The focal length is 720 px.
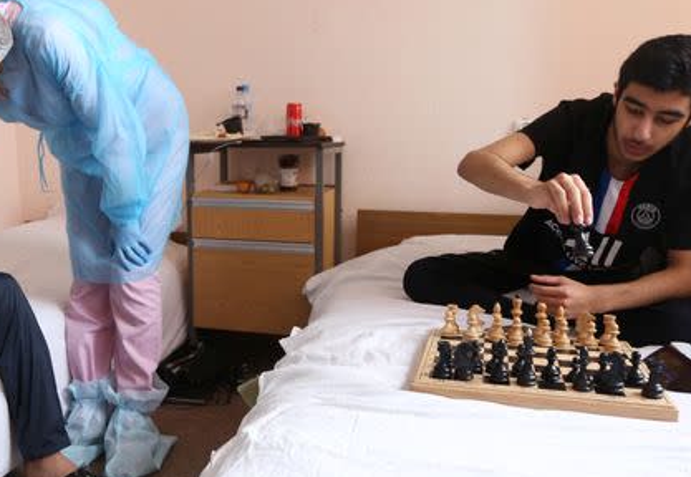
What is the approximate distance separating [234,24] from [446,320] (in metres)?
1.69

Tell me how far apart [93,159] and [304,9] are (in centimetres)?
126

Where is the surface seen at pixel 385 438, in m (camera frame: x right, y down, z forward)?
(0.05, 0.28, 1.01)

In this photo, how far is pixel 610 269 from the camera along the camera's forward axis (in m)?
1.64

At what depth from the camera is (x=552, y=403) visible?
3.78 ft

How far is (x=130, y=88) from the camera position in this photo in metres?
1.67

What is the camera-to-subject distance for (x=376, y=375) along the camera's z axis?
4.08ft

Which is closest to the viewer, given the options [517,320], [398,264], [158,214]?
[517,320]

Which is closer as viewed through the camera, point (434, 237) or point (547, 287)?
point (547, 287)

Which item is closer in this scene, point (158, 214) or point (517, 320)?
point (517, 320)

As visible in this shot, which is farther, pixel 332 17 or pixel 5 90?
pixel 332 17

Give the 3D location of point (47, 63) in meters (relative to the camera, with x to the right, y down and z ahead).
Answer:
(-0.63, -0.37, 1.46)

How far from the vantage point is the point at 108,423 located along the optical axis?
1.79 meters

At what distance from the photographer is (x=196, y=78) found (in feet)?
8.92

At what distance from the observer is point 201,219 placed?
2321 mm

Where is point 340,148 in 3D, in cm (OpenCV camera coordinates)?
(-3, -31, 252)

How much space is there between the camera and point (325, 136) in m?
2.39

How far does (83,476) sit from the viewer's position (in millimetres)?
1576

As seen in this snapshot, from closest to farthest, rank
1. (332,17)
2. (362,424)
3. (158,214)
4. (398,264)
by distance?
(362,424) < (158,214) < (398,264) < (332,17)

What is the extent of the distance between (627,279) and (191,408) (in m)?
1.23

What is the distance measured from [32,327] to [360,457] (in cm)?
90

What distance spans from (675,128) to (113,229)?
122cm

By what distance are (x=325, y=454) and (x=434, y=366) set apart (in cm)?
33
